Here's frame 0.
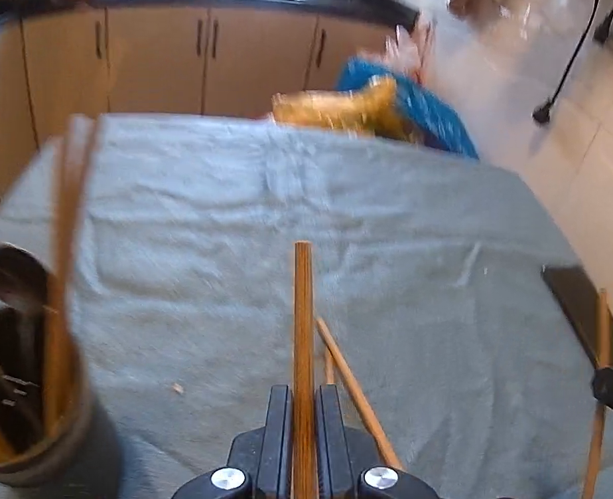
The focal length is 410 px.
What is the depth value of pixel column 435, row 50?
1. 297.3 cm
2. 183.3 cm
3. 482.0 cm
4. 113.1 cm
4
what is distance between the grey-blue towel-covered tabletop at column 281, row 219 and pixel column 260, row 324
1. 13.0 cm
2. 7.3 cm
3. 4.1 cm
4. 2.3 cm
1
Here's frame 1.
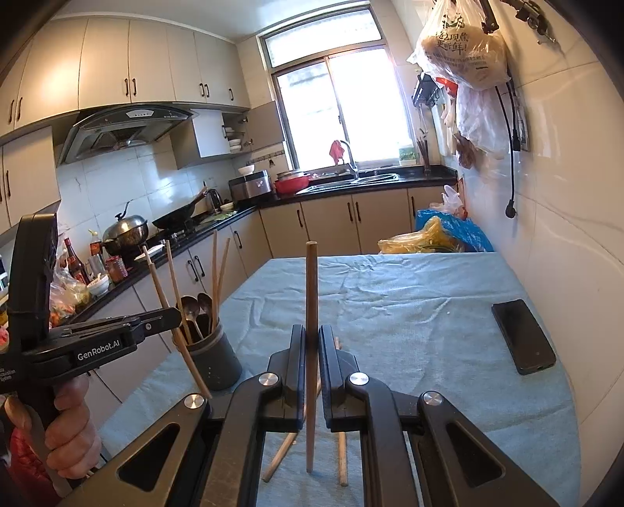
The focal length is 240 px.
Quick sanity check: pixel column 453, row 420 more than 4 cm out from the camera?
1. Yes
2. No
1
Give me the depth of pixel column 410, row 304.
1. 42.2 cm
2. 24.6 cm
1
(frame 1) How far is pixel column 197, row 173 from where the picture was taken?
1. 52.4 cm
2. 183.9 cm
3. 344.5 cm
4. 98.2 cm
2
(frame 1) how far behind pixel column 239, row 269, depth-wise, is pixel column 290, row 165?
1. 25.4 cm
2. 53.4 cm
2
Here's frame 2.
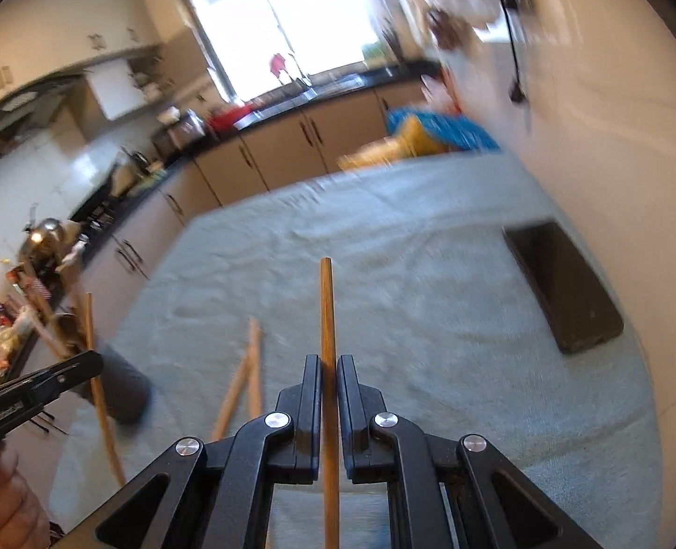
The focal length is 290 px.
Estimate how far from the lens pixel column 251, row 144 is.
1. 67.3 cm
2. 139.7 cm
2
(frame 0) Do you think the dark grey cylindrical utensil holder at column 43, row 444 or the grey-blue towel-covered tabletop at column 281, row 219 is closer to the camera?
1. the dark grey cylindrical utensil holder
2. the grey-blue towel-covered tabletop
1
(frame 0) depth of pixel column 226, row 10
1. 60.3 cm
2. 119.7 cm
2
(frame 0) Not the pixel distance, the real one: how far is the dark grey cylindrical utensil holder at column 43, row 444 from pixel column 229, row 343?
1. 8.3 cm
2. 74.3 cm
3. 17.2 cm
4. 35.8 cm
3
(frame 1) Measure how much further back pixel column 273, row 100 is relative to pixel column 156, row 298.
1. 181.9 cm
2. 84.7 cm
2
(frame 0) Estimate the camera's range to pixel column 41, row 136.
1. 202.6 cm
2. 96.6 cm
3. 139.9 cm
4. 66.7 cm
3
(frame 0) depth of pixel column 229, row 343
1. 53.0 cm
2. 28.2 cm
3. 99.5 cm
2
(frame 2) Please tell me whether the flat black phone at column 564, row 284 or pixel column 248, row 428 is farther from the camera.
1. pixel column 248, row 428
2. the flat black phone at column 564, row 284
2
